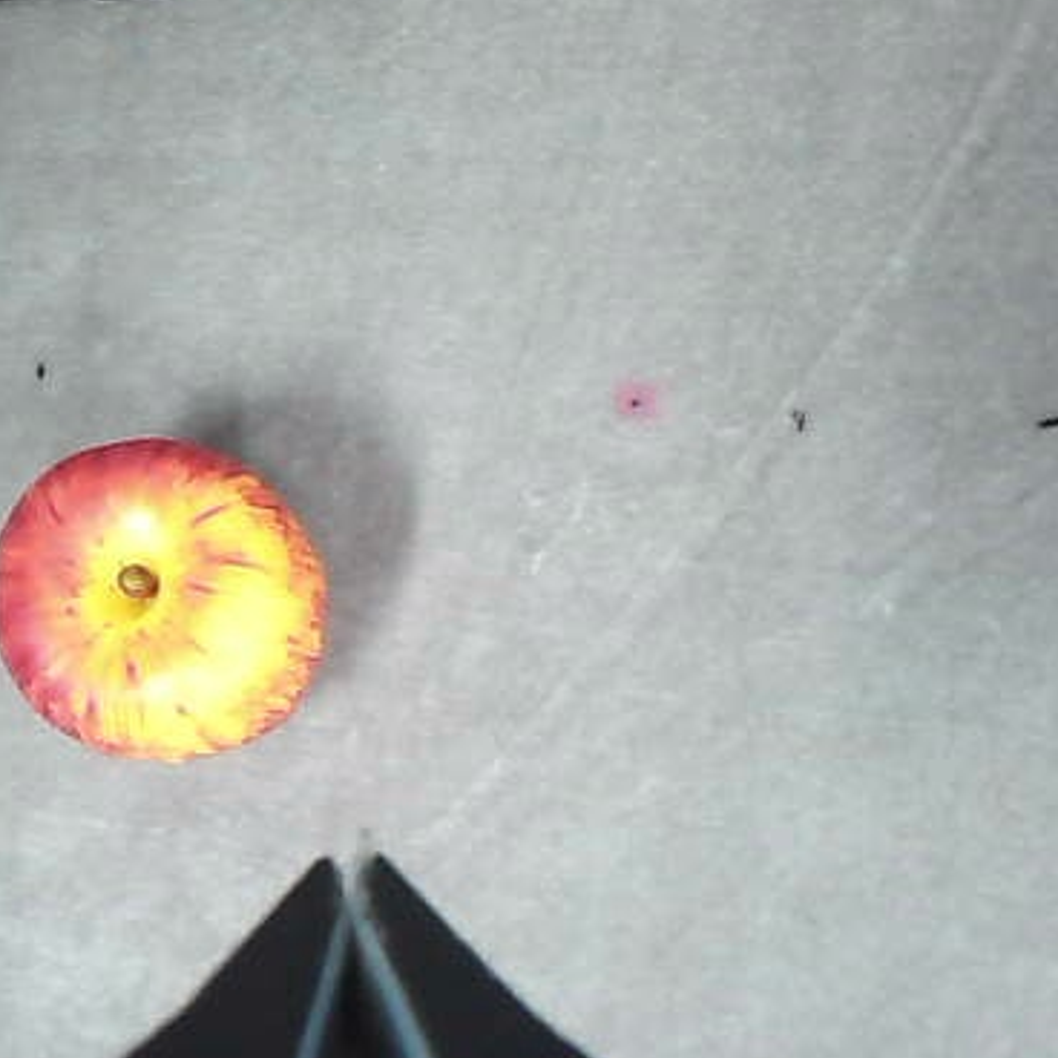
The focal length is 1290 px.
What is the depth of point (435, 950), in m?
0.107
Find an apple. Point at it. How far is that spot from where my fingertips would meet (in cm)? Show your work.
Where the fingertips would meet: pixel (355, 890), depth: about 13.4 cm
Apple: pixel (156, 585), depth: about 28.4 cm
Forward = object depth - fingertip depth = 28.4 - 13.4 = 15.0 cm
Right of the fingertips: about -4.4 cm
Down from the fingertips: about -3.8 cm
Straight-line distance = sqrt(forward^2 + right^2 + down^2) = sqrt(15.0^2 + (-4.4)^2 + (-3.8)^2) = 16.1 cm
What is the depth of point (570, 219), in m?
0.326
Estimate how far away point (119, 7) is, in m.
0.359
